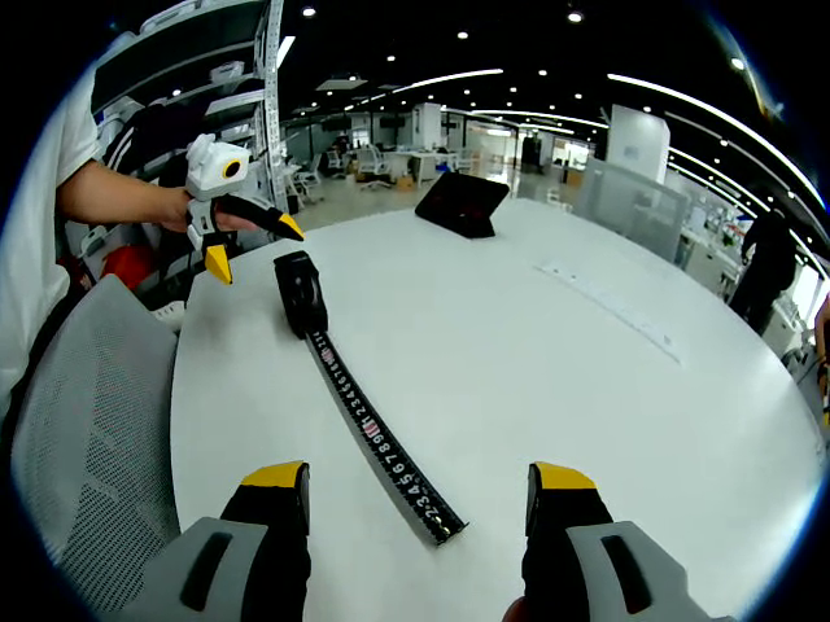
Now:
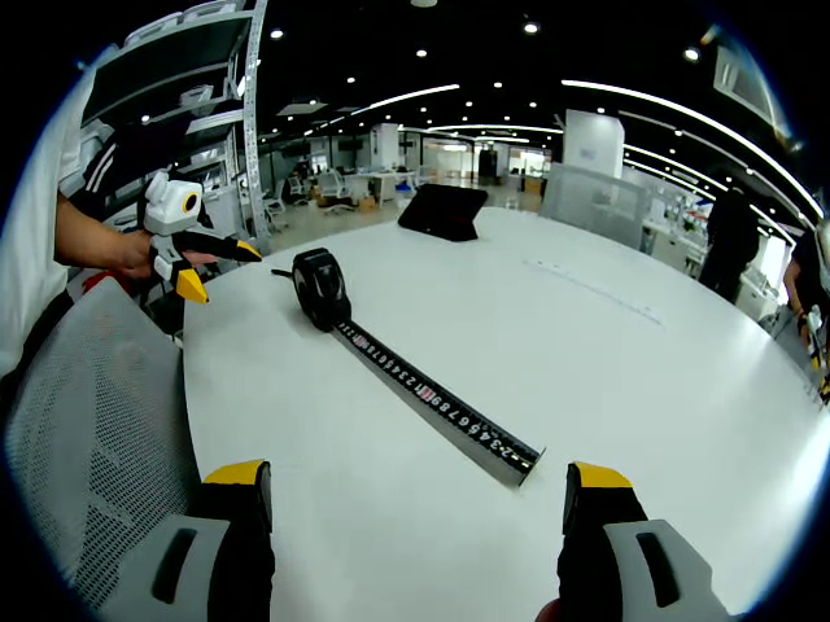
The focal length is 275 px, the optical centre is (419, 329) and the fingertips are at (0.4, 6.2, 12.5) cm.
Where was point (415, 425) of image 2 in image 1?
[358, 456]
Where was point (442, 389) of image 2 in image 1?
[386, 428]
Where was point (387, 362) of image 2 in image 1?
[344, 384]
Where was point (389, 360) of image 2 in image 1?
[347, 383]
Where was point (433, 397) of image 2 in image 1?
[376, 434]
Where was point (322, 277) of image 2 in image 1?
[294, 286]
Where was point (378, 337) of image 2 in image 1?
[342, 354]
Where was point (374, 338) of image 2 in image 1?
[338, 356]
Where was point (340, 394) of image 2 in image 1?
[296, 410]
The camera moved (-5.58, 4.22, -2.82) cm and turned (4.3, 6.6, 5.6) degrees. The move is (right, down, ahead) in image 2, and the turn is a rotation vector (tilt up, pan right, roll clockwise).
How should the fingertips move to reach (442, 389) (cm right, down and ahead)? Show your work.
In image 1: (386, 428)
Lens distortion: small
Corrected for the turn = (386, 428) rotated by (-4.3, -6.6, -5.6) degrees = (363, 459)
Parallax in x = 363 - 442 = -79 px
Pixels from centre = 363 - 419 = -56 px
Depth = (focal length × move right - pixels from centre × move ahead) / parallax = (275 × (-5.58) - (-56) × (-2.82)) / (-79) = (-1534.5 - 157.92) / (-79) = -1692.42 / (-79) = 21.4 cm
Right of the camera ≈ 1.9 cm
Down from the camera ≈ 4.8 cm
Offset = (right, down, depth) - fingertips = (1.9, 4.8, 21.4) - (0.4, 6.2, 12.5) = (1.5, -1.4, 8.9) cm
Between the fingers? no
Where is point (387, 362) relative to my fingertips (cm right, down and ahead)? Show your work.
In image 1: (344, 384)
Lens distortion: small
Corrected for the turn = (344, 384) rotated by (-4.3, -6.6, -5.6) degrees = (314, 418)
Parallax in x = 314 - 387 = -73 px
Pixels from centre = 314 - 419 = -105 px
Depth = (focal length × move right - pixels from centre × move ahead) / parallax = (275 × (-5.58) - (-105) × (-2.82)) / (-73) = (-1534.5 - 296.1) / (-73) = -1830.6 / (-73) = 25.1 cm
Right of the camera = (x - centre x) × depth / focal length = (387 - 419) × 25.1 / 275 = -2.9 cm
Down from the camera = (y - centre y) × depth / focal length = (362 - 329) × 25.1 / 275 = 3.0 cm
Offset = (right, down, depth) - fingertips = (-2.9, 3.0, 25.1) - (0.4, 6.2, 12.5) = (-3.3, -3.2, 12.6) cm
Between the fingers? no
